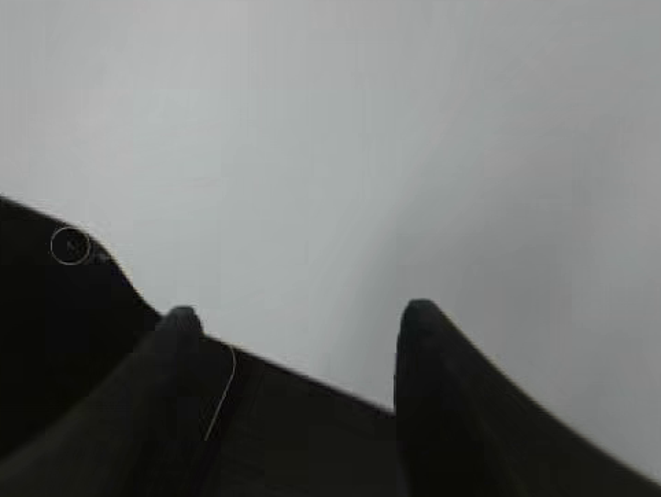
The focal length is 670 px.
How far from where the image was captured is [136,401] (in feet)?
0.280

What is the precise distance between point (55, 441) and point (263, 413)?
1.073m

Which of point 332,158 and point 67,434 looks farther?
point 332,158

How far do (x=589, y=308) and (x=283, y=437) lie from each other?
0.889 metres

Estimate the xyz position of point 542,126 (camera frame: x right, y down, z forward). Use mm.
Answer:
(92, -53, 293)

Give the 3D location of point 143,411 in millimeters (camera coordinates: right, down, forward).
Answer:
(-23, 20, 83)

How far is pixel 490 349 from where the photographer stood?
306mm

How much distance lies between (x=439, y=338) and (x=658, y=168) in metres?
0.236

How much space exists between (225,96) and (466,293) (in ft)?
0.448

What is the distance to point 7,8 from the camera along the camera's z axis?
0.913ft

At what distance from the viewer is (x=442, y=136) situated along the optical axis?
29.2 cm

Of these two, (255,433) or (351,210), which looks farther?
(255,433)

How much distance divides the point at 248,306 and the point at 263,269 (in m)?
0.018

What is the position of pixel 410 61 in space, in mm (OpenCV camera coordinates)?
(34, -80, 287)

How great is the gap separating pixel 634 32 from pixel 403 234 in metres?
0.130

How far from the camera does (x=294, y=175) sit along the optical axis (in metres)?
0.292

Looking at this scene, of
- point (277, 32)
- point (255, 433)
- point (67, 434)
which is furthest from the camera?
point (255, 433)

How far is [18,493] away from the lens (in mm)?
66

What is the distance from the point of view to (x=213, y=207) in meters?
0.293

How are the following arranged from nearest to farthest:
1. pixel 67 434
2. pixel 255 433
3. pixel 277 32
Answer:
1. pixel 67 434
2. pixel 277 32
3. pixel 255 433

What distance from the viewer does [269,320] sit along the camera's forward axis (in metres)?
0.301

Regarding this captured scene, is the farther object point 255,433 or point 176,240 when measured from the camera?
point 255,433

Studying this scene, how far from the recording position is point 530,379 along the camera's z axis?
1.010 ft
